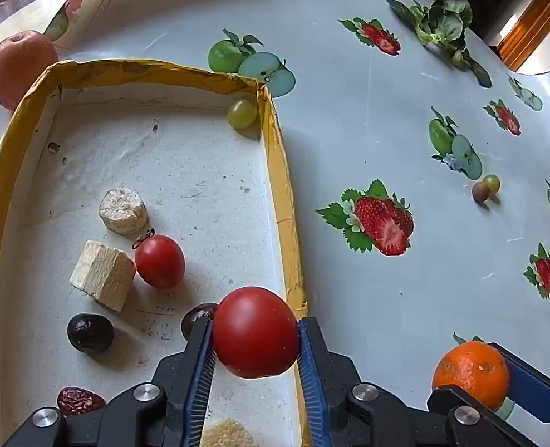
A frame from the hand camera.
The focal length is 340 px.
The depth at pixel (105, 428) is 59mm.
The range from the camera to pixel (350, 325) is 230mm.
The camera is separated from pixel (481, 109) by 426mm.
In the real scene, pixel (481, 109) and pixel (224, 111) are separated by 386mm, point to point.
The Euclidean distance from pixel (519, 225) to pixel (458, 229) measures 122mm.
